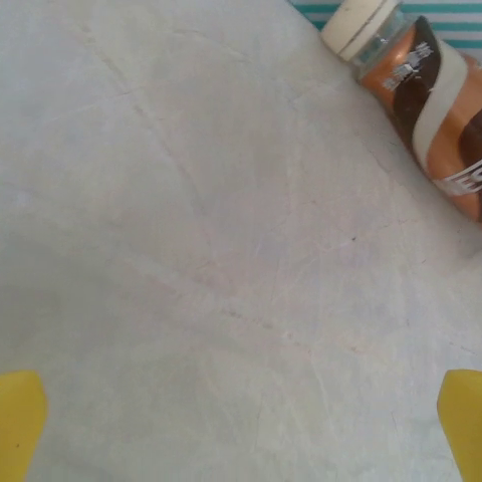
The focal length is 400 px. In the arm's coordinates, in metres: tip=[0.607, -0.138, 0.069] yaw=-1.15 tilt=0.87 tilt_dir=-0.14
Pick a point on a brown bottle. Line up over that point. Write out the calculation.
Brown bottle: at (481, 131)
Going straight down, the gripper lands at: (174, 379)
Gap right in the picture ≈ 0.115 m
Gap up in the picture ≈ 0.098 m
Picture right, in the arm's axes = (cos(yaw), sin(yaw)) = (cos(-1.15), sin(-1.15)) = (0.408, -0.913)
Picture up, in the arm's axes = (-sin(yaw), cos(yaw)) = (0.913, 0.408)
Move = gap right * picture right + gap up * picture up = 0.115 * (0.408, -0.913) + 0.098 * (0.913, 0.408) = (0.136, -0.065) m
Target = tip + move = (0.607, -0.138) + (0.136, -0.065) = (0.743, -0.203) m
Length of the move = sqrt(0.136^2 + (-0.065)^2) = 0.151 m
Lined up to begin with (within 0.02 m)? 0.151 >= 0.02, so no
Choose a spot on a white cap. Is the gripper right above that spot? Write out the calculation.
White cap: at (358, 19)
Going straight down, the gripper lands at: (174, 379)
Gap right in the picture ≈ 0.069 m
Gap up in the picture ≈ 0.149 m
Picture right, in the arm's axes = (cos(yaw), sin(yaw)) = (cos(-1.15), sin(-1.15)) = (0.408, -0.913)
Picture up, in the arm's axes = (-sin(yaw), cos(yaw)) = (0.913, 0.408)
Move = gap right * picture right + gap up * picture up = 0.069 * (0.408, -0.913) + 0.149 * (0.913, 0.408) = (0.164, -0.002) m
Target = tip + move = (0.607, -0.138) + (0.164, -0.002) = (0.771, -0.140) m
Length of the move = sqrt(0.164^2 + (-0.002)^2) = 0.164 m
Lined up (within 0.02 m)? 0.164 >= 0.02, so no
